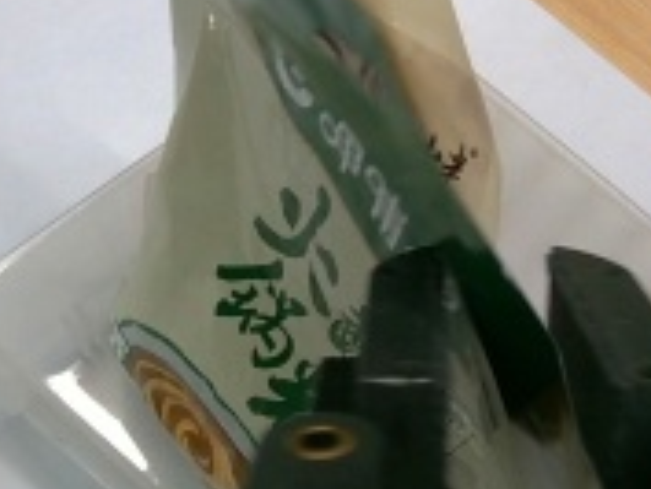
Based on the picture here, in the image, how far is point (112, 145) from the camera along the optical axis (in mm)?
274

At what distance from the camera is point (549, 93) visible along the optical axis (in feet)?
1.05

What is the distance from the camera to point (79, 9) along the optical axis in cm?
29.8

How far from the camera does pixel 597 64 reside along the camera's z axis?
0.34 meters

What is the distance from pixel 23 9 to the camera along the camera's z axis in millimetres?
294

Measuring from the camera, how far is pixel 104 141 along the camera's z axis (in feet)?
0.90

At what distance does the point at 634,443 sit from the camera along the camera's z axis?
72 mm

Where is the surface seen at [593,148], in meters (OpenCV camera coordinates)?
(0.109, -0.039, 0.314)

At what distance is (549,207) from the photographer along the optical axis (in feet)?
0.67

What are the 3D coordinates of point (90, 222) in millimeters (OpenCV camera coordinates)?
(-58, -5, 210)

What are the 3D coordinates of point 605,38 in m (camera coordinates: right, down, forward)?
(0.134, -0.099, 0.371)

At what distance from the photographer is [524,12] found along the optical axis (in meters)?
0.34
